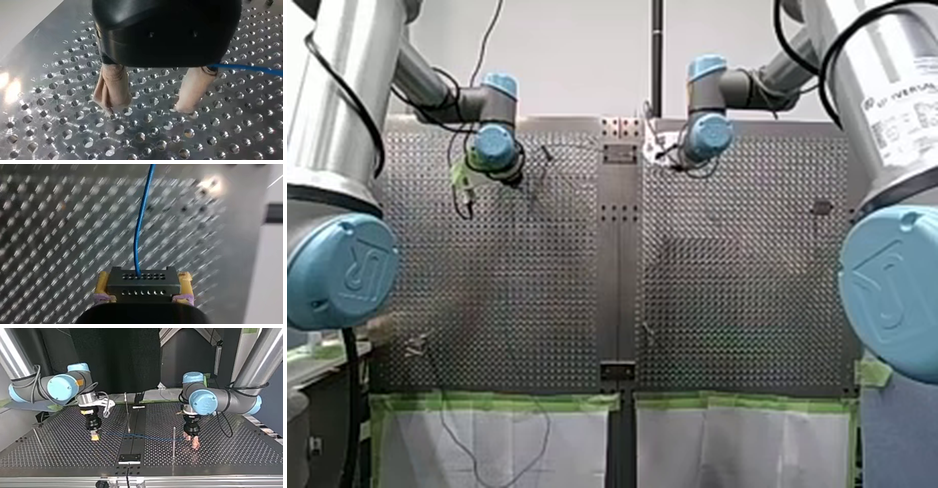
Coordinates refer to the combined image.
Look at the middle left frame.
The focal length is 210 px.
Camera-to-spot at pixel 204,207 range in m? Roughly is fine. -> 0.23 m
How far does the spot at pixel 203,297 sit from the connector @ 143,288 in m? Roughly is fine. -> 0.18 m
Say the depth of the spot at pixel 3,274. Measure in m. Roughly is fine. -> 0.25 m
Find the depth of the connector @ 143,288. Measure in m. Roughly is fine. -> 0.11 m
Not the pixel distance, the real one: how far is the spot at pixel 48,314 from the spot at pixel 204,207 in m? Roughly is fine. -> 0.24 m
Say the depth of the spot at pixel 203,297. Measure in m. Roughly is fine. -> 0.26 m
